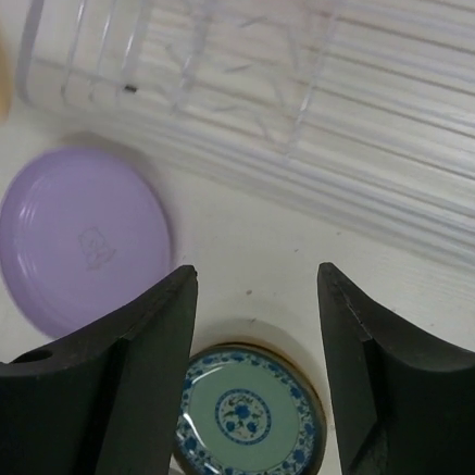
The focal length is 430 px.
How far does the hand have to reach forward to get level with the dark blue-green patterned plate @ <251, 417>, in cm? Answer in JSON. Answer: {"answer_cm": 2.9}
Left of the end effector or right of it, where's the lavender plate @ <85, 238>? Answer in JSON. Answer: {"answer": "left"}
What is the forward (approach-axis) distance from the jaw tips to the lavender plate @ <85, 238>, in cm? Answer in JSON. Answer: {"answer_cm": 18.2}
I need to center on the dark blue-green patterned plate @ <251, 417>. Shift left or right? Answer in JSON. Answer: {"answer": "left"}
